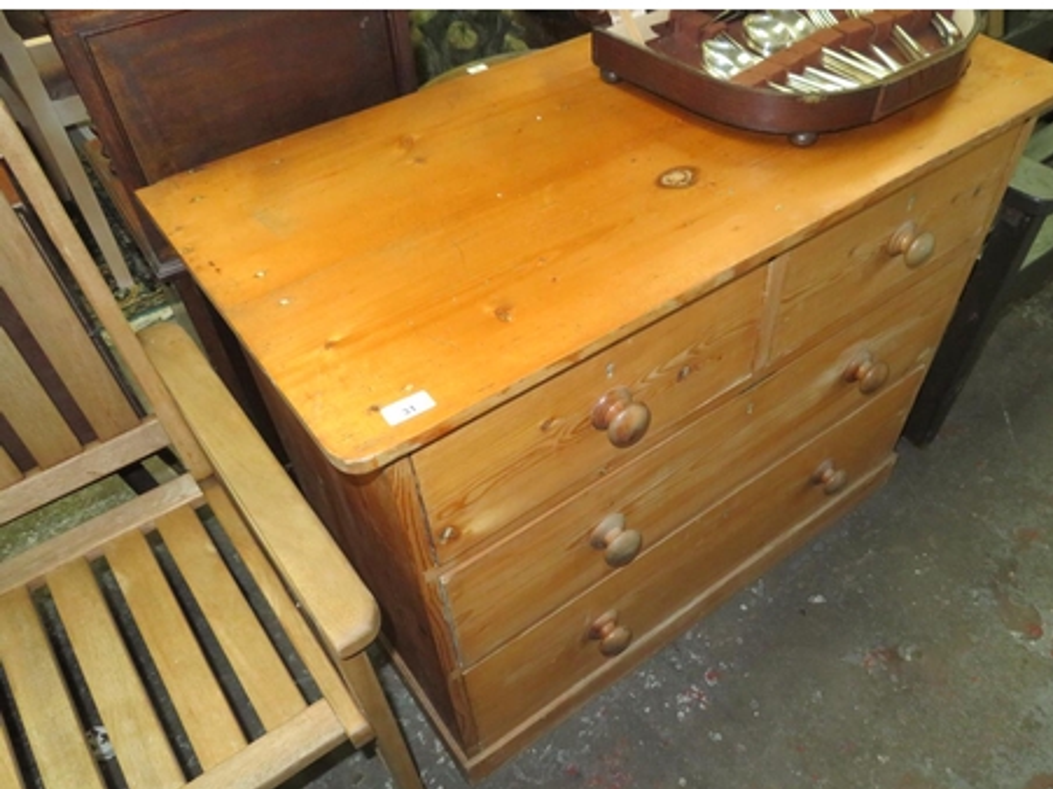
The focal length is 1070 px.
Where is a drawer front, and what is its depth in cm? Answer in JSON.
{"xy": [687, 472], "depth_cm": 121.6}
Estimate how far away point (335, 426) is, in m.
0.859
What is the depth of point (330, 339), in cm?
92.2
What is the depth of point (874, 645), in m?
1.534
